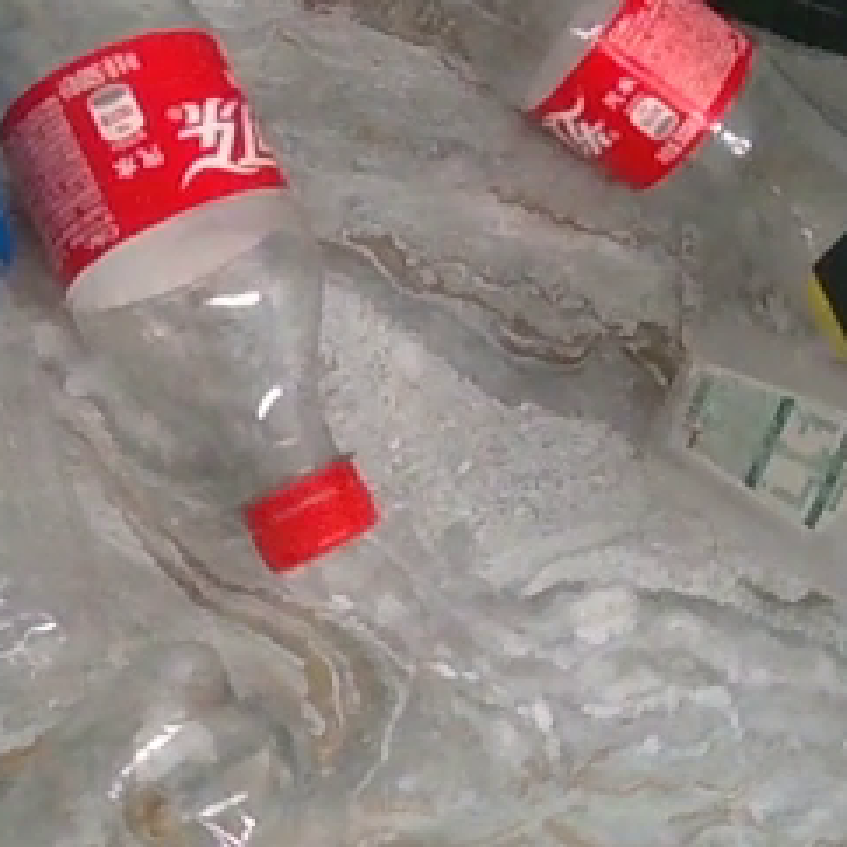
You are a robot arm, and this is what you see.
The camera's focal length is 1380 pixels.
| the red label at (x=663, y=64) est. width | 5.9cm |
| Euclidean the red label at (x=663, y=64)–the red-labelled bottle at (x=152, y=187) | 16.8cm |
| nearer item, the red-labelled bottle at (x=152, y=187) vs the red label at (x=663, y=64) | the red-labelled bottle |
